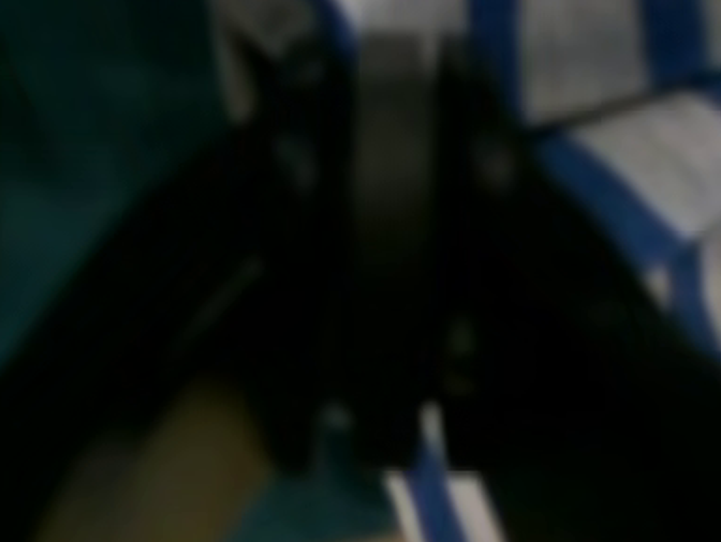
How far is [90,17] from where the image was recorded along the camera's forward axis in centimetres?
16.1

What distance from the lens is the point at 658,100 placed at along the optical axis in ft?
0.46

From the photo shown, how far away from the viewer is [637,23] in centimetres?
13.3

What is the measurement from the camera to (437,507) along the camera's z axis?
160 millimetres

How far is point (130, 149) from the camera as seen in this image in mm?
168

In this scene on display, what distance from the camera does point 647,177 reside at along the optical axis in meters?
0.14

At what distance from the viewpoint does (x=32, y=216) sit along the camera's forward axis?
0.17 m

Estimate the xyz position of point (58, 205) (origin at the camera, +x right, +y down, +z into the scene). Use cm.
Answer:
(-5.1, -1.1, 17.3)

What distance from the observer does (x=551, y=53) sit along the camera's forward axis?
0.13 metres

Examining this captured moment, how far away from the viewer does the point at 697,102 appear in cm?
14.0

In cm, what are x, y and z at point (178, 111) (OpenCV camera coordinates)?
(-3.0, -2.6, 16.6)
